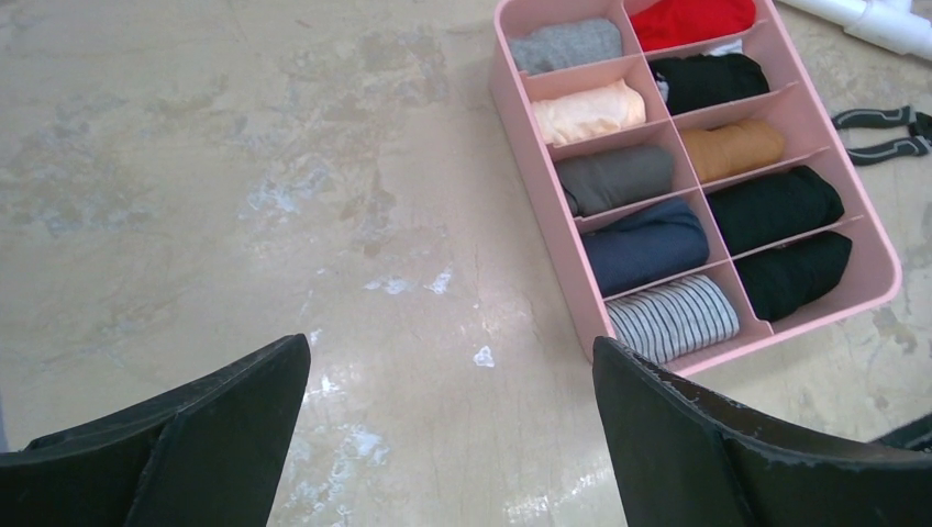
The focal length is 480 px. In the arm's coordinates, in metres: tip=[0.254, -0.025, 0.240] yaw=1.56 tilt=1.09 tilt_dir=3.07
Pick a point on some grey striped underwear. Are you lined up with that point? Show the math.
Grey striped underwear: at (674, 318)
Going straight down, the gripper lands at: (427, 368)
Error right in the image ≈ 0.174 m
Error up in the image ≈ 0.034 m
Image right, in the arm's axes = (cos(yaw), sin(yaw)) = (cos(1.56), sin(1.56)) = (0.011, 1.000)
Image up, in the arm's axes = (-sin(yaw), cos(yaw)) = (-1.000, 0.011)
Move = error right · image right + error up · image up = 0.174 · (0.011, 1.000) + 0.034 · (-1.000, 0.011) = (-0.032, 0.174) m
Target = tip + move = (0.254, -0.025) + (-0.032, 0.174) = (0.222, 0.149) m
Length of the move = √((-0.032)² + 0.174²) = 0.177 m
Lined up (within 0.02 m)? 0.177 ≥ 0.02, so no
